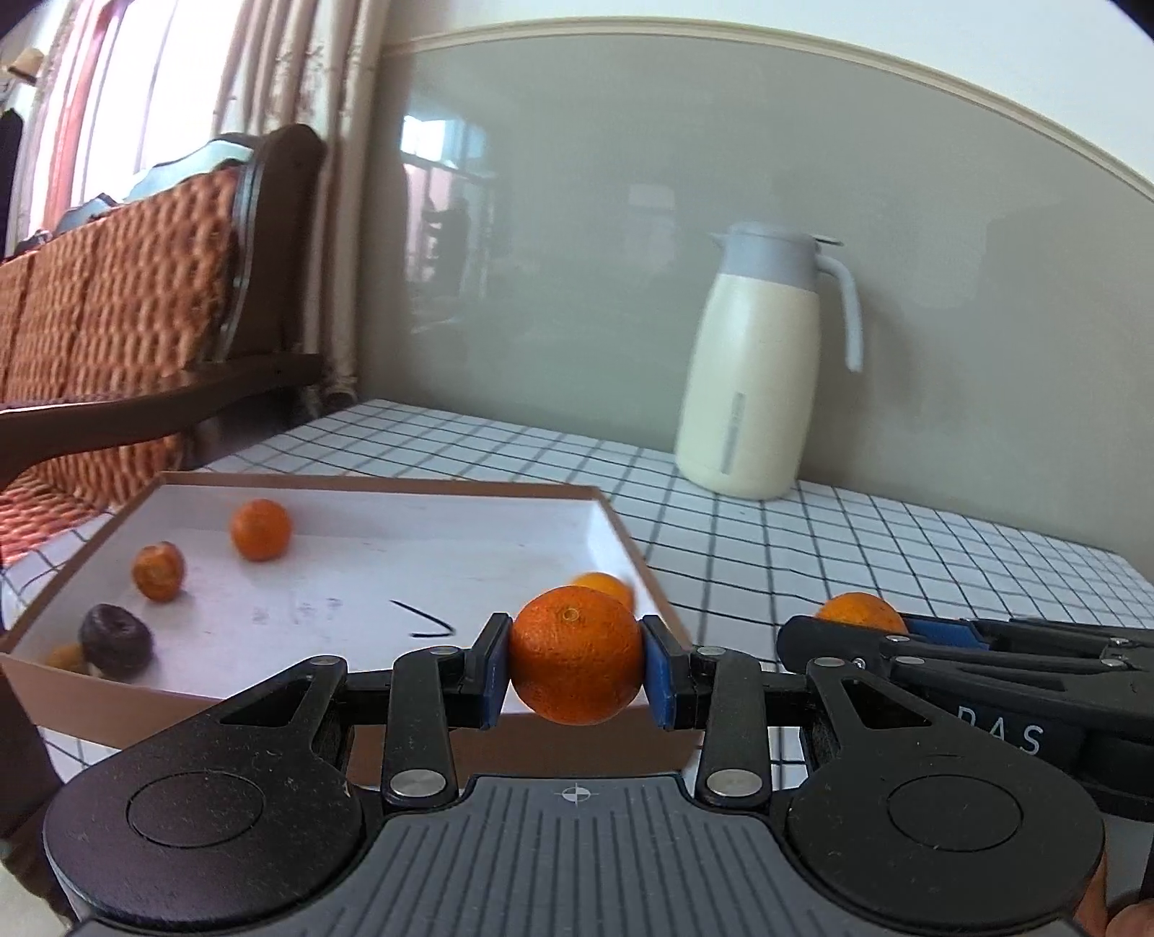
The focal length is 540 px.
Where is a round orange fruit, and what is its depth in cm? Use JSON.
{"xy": [575, 642], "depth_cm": 12.4}
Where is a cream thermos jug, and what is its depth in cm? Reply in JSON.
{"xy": [747, 404], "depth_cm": 48.5}
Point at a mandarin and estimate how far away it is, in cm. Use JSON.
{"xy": [863, 610], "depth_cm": 15.5}
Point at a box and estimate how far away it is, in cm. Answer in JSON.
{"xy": [390, 567], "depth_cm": 33.0}
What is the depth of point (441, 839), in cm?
5.0
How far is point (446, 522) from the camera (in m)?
0.365
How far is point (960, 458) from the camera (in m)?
0.562
